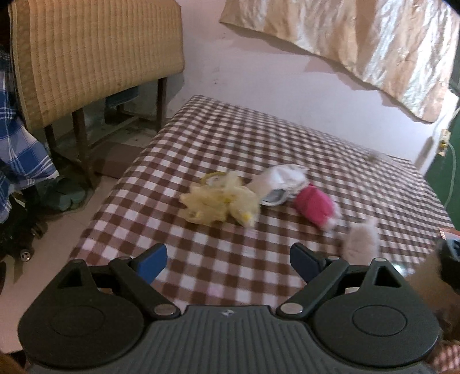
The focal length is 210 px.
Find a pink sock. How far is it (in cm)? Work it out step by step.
Position in the image: (315, 206)
Endpoints: (307, 220), (327, 194)
Span in the image = √((327 − 307)² + (220 − 194)²) = 33 px
Real span ≈ 4.8 cm
Depth = focal length × real span ÷ span in the image = 210 × 4.8 ÷ 33 = 30.5 cm
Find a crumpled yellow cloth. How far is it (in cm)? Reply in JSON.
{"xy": [218, 203], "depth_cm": 26.0}
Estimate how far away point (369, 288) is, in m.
0.062
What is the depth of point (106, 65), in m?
0.511
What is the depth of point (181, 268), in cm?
21.9
